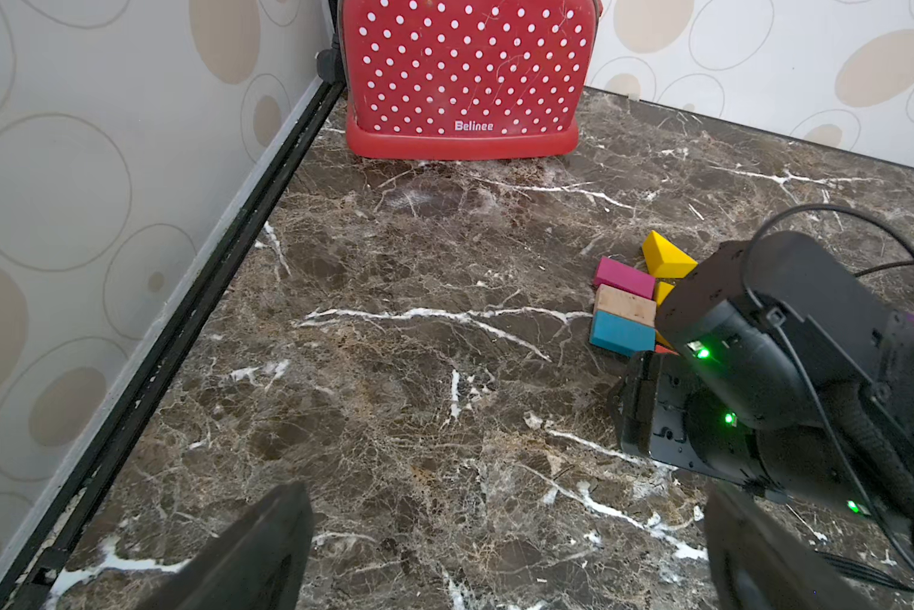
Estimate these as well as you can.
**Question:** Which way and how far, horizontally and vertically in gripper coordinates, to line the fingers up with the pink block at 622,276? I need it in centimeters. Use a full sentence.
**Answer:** The in-plane displacement from the gripper axis to the pink block at 622,276 amounts to 12.5 centimeters right and 10.1 centimeters down.

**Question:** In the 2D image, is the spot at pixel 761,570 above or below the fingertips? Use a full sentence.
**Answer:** The spot at pixel 761,570 appears below the fingertips in the 2D image.

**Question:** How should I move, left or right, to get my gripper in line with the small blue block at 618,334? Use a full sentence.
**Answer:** Horizontally, the small blue block at 618,334 is offset from the gripper to the right.

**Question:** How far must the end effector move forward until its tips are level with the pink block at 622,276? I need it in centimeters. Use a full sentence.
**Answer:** Projected onto the approach axis, the distance from the fingertips to the pink block at 622,276 comes to 31.3 centimeters.

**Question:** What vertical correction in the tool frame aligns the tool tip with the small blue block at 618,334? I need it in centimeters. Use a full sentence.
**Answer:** In the gripper's own frame, the vertical correction needed to align with the small blue block at 618,334 is 13.2 centimeters down.

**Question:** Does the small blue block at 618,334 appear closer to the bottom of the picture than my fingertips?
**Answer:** No.

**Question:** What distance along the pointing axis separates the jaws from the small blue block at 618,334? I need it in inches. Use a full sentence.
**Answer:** In the gripper's forward direction, the gap from the tips to the small blue block at 618,334 measures 10.2 inches.

